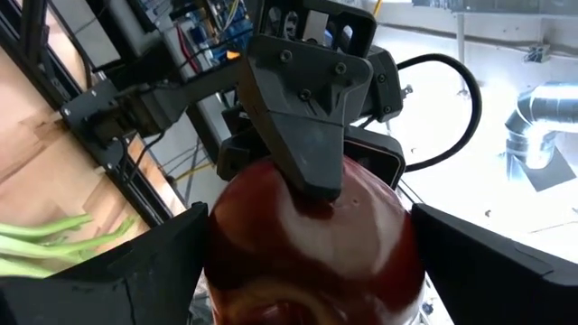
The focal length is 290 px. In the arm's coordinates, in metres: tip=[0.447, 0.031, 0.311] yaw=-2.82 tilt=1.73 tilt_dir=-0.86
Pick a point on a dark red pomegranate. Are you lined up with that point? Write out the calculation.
Dark red pomegranate: at (313, 264)
Spot straight below the gripper: left of the image
Error right in the image ≈ 0.009 m
Error up in the image ≈ -0.023 m
Image right, in the arm's axes = (cos(yaw), sin(yaw)) = (cos(-2.82), sin(-2.82)) = (-0.949, -0.316)
Image up, in the arm's axes = (-sin(yaw), cos(yaw)) = (0.316, -0.949)
Move = error right · image right + error up · image up = 0.009 · (-0.949, -0.316) + (-0.023) · (0.316, -0.949) = (-0.016, 0.019) m
New position = tip + move = (0.447, 0.031) + (-0.016, 0.019) = (0.431, 0.050) m
Distance to move = √((-0.016)² + 0.019²) = 0.025 m
Lined up (within 0.02 m)? 0.025 ≥ 0.02, so no
